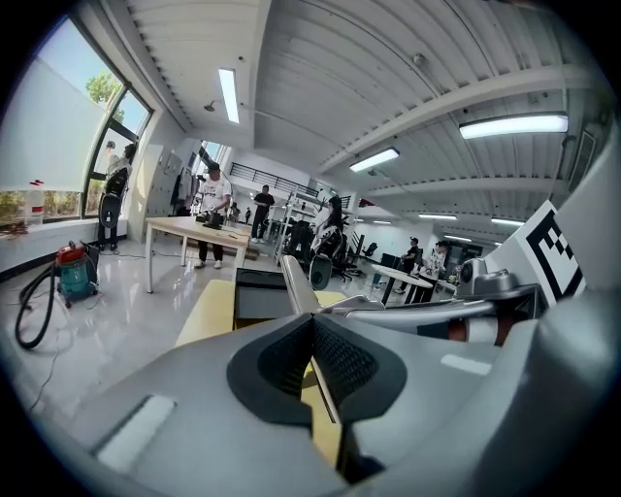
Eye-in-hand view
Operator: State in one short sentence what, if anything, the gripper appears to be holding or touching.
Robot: The gripper doesn't appear to be holding anything.
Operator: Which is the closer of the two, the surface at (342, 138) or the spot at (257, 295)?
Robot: the spot at (257, 295)
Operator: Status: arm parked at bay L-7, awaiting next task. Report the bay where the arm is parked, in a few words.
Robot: Bay L-7
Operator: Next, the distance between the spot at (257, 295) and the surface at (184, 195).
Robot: 13.14m
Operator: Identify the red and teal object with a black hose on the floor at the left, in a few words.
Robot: A vacuum cleaner
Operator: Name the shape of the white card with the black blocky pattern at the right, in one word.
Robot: Square
